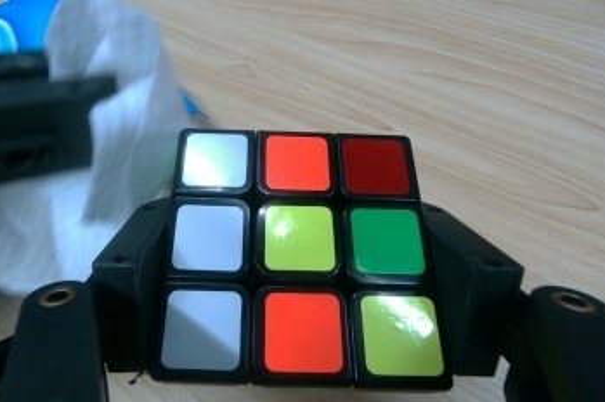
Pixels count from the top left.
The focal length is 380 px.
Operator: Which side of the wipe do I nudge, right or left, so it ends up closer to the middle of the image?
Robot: left
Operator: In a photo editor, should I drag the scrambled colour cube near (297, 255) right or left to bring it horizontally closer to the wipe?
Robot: left
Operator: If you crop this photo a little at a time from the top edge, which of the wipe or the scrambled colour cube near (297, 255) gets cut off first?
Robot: the wipe
